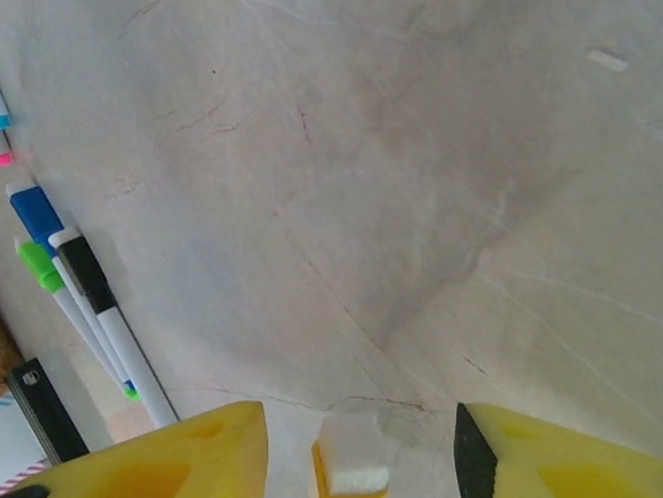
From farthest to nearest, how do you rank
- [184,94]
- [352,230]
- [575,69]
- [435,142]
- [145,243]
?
[145,243]
[184,94]
[352,230]
[435,142]
[575,69]

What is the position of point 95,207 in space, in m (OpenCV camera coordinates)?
(-0.095, -0.017, 0.216)

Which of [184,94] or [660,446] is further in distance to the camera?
[184,94]

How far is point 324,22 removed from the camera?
0.098m

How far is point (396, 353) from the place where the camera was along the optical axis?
12.2 cm

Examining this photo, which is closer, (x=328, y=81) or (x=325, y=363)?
(x=328, y=81)

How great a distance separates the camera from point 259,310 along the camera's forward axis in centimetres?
15.7

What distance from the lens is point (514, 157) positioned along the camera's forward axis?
3.24 inches

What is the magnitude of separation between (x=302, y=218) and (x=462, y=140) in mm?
49

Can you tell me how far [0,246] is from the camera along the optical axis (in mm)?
369

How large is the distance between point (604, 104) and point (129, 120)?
0.142m

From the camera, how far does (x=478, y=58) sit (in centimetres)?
8.0

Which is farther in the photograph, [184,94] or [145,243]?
[145,243]

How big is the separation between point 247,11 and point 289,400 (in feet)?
0.370

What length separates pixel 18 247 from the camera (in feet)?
0.945

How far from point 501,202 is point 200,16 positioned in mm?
83

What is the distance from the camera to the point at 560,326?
0.291 ft

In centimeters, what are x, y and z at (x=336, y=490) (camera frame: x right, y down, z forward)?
(0.1, 4.0, 8.8)

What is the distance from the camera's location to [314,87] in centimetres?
10.6

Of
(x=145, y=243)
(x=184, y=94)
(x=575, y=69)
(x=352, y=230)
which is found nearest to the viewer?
(x=575, y=69)

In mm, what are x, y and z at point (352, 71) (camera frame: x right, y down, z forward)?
(4, -33, 98)

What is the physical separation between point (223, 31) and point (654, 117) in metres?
0.092

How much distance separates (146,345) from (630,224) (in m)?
0.212
